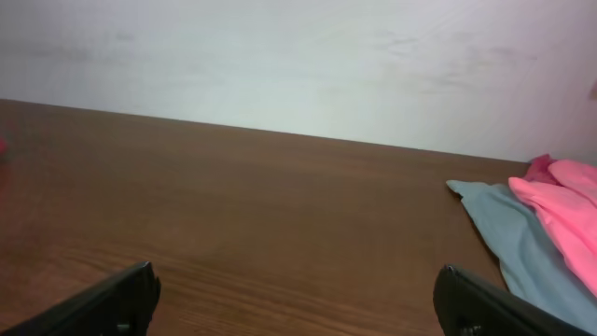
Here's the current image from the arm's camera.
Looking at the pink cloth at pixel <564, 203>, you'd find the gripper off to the left in this shot.
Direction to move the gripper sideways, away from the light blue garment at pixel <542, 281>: left.
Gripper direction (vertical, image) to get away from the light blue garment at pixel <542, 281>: up.
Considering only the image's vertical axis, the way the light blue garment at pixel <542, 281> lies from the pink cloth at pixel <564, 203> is down.
